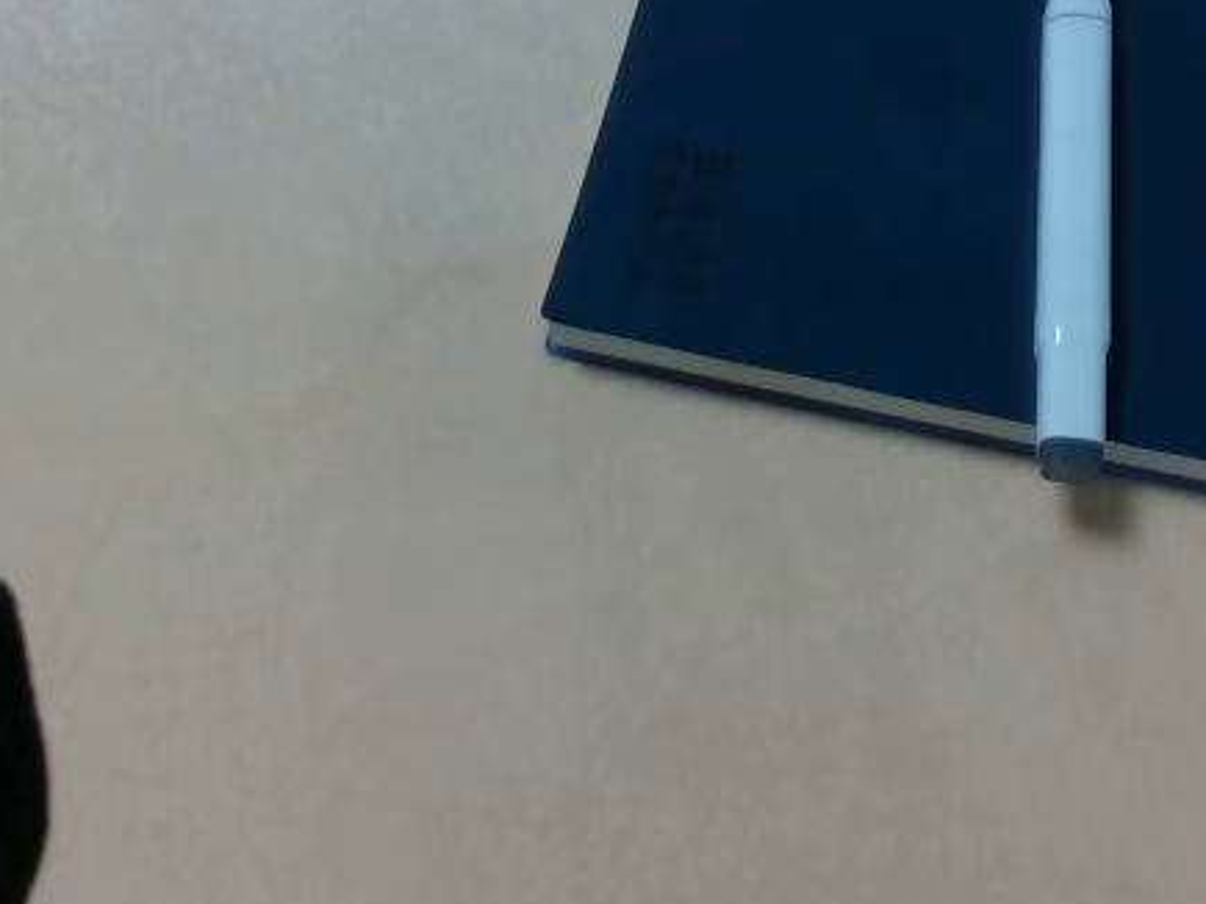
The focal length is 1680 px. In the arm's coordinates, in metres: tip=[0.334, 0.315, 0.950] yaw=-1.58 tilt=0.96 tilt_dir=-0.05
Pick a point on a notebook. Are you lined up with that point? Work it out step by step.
Notebook: pixel (849, 148)
Going straight down, the gripper lands: below the image
Gap right in the image ≈ 0.052 m
Gap up in the image ≈ 0.192 m
Image right, in the arm's axes = (cos(yaw), sin(yaw)) = (cos(-1.58), sin(-1.58)) = (-0.009, -1.000)
Image up, in the arm's axes = (-sin(yaw), cos(yaw)) = (1.000, -0.009)
Move = gap right × image right + gap up × image up = 0.052 × (-0.009, -1.000) + 0.192 × (1.000, -0.009) = (0.192, -0.054) m
Goal = tip + move = (0.334, 0.315) + (0.192, -0.054) = (0.526, 0.261) m
Length of the move = √(0.192² + (-0.054)²) = 0.199 m
Lined up (within 0.02 m)? 0.199 ≥ 0.02, so no
